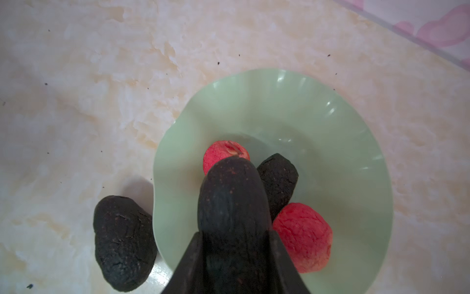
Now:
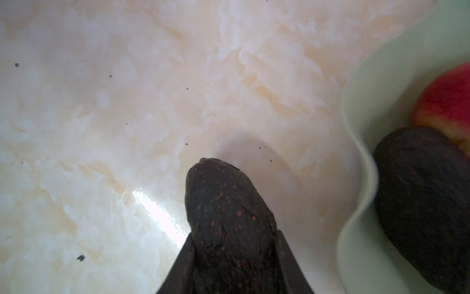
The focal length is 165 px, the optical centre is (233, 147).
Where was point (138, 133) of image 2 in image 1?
[69, 187]
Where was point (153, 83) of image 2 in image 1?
[78, 152]
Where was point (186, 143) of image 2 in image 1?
[102, 187]
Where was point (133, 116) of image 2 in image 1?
[65, 176]
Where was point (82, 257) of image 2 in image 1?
[31, 285]
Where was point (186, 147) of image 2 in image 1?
[103, 189]
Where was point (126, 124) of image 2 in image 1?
[60, 183]
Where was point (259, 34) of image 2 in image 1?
[145, 109]
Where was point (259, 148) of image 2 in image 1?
[151, 179]
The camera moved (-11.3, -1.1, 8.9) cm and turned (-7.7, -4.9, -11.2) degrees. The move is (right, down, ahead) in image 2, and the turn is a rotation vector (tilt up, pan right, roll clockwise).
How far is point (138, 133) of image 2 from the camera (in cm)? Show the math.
In image 1: (69, 187)
Lens distortion: small
Without the rotation = (69, 187) rotated by (7.7, 4.9, 11.2) degrees = (94, 134)
Disparity in x = 94 - 138 = -44 px
Pixels from centre = 94 - 233 = -139 px
Depth = (focal length · move right - pixels from centre · move ahead) / disparity = (165 · (-11.3) - (-139) · 8.9) / (-44) = (-1864.5 - (-1237.1)) / (-44) = -627.4 / (-44) = 14.3 cm
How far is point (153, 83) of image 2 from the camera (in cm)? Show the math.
In image 1: (78, 152)
Lens distortion: small
Without the rotation = (78, 152) rotated by (7.7, 4.9, 11.2) degrees = (104, 103)
Disparity in x = 104 - 153 = -49 px
Pixels from centre = 104 - 233 = -129 px
Depth = (focal length · move right - pixels from centre · move ahead) / disparity = (165 · (-11.3) - (-129) · 8.9) / (-49) = (-1864.5 - (-1148.1)) / (-49) = -716.4 / (-49) = 14.6 cm
